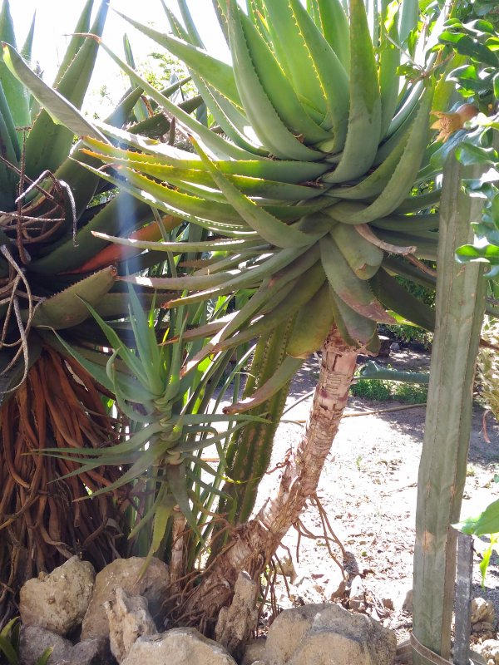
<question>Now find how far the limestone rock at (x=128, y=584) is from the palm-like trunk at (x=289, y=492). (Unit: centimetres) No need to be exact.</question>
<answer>I'd say 51 cm.</answer>
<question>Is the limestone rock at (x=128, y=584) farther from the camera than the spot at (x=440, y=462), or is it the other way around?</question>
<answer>I'd go with the limestone rock at (x=128, y=584).</answer>
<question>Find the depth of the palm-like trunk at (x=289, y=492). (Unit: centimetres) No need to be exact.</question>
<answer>231 cm, roughly.</answer>
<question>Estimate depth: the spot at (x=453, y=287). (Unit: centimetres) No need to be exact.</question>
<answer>About 185 cm from the camera.</answer>
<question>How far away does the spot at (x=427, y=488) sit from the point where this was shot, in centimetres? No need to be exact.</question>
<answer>I'd say 191 cm.</answer>
